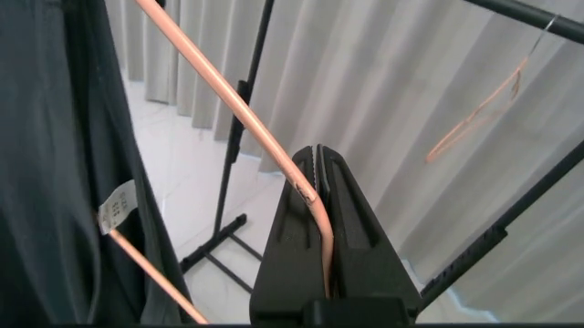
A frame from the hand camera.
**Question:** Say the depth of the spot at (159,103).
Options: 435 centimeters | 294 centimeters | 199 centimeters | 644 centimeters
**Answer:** 199 centimeters

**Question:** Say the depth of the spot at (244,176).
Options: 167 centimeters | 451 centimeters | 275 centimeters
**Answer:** 167 centimeters

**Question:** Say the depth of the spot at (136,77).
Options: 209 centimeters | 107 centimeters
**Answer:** 209 centimeters

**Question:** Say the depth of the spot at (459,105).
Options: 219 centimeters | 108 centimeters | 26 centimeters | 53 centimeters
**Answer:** 108 centimeters

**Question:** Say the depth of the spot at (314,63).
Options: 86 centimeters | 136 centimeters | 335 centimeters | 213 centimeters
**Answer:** 136 centimeters

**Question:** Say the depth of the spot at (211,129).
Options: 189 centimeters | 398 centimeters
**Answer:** 189 centimeters

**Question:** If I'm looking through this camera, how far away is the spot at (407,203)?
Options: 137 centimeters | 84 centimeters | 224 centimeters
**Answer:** 137 centimeters

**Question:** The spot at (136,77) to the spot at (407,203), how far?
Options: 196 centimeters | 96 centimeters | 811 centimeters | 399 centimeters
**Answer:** 196 centimeters

